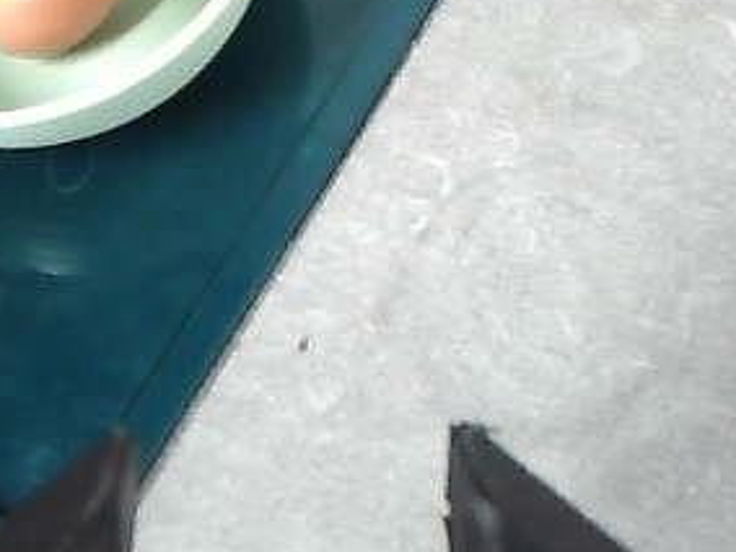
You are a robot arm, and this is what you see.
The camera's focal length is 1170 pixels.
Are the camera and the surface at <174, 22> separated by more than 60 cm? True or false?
false

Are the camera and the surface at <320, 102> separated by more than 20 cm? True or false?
true

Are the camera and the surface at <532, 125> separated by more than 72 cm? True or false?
false

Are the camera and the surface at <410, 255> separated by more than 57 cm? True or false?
false

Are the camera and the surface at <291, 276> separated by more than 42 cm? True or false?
false

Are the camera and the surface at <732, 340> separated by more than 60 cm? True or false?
false

